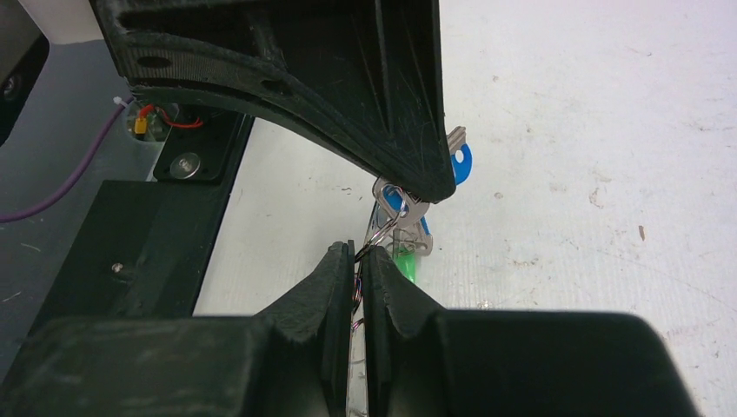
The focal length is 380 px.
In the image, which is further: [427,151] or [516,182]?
[516,182]

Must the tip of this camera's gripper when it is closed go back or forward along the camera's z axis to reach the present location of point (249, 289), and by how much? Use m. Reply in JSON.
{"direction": "forward", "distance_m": 0.154}

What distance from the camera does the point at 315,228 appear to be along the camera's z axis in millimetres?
323

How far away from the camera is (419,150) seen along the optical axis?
143 millimetres

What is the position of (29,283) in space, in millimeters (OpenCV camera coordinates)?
(-295, 66, 327)

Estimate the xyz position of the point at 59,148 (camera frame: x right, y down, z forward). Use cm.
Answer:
(-32.9, -6.3, 40.0)

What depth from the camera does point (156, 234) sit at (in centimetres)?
33.5

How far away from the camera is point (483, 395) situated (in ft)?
0.10

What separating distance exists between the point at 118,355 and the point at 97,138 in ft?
1.50

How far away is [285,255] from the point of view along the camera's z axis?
0.31 m

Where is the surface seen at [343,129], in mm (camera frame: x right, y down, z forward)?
(-7, -26, 125)

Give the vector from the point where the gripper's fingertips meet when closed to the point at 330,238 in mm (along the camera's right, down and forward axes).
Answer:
(-26, 7, 167)

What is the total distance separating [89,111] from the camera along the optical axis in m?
0.42

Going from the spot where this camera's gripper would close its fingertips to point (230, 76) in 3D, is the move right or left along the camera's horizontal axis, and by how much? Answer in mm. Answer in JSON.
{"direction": "left", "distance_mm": 36}

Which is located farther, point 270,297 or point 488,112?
point 488,112

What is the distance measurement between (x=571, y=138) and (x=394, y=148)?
268mm

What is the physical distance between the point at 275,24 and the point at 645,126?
35.5cm

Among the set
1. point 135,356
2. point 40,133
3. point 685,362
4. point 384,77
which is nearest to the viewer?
point 135,356

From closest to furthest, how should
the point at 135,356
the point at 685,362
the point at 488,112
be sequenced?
the point at 135,356 → the point at 685,362 → the point at 488,112

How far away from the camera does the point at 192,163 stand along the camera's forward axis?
362 millimetres

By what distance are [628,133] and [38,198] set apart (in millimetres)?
566

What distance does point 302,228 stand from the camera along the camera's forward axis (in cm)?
32.4

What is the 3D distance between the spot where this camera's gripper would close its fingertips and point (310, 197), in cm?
19.6

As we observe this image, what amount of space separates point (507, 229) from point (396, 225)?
18.1cm

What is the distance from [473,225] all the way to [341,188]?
11.8 centimetres

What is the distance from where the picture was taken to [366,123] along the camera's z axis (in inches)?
5.23

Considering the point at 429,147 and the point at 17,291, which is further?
the point at 17,291
